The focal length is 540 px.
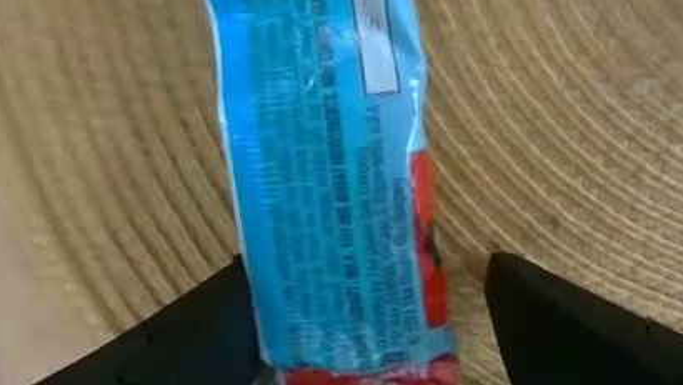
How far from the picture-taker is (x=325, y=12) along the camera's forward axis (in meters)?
0.09

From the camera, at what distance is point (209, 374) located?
72mm

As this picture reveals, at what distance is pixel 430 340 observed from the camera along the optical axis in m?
0.09

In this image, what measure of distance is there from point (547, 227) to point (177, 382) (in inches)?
2.95

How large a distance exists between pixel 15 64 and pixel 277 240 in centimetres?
7.0

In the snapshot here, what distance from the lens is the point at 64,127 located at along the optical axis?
11.2 cm

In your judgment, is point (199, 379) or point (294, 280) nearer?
point (199, 379)

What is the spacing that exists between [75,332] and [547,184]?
10.4 centimetres

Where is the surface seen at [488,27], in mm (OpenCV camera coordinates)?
(27, -31, 101)

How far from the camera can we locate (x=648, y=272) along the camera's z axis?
10.5 centimetres

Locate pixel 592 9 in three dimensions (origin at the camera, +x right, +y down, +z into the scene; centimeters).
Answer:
(4.6, -3.4, 10.0)

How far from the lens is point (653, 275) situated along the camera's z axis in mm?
105

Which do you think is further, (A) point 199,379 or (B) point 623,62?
(B) point 623,62

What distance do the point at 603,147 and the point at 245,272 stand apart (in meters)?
0.07

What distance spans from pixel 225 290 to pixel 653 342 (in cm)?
6.0

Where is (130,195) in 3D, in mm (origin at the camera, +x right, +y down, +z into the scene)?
(-44, 1, 112)

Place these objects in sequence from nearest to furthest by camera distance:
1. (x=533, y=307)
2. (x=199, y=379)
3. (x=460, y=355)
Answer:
1. (x=199, y=379)
2. (x=533, y=307)
3. (x=460, y=355)

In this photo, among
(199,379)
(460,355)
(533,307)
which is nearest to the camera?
(199,379)

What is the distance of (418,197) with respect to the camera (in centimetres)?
8.9

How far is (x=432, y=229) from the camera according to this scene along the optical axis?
0.09 m

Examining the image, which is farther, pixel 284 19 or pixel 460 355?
pixel 460 355

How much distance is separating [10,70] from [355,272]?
0.274ft

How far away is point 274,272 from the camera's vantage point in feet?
0.30
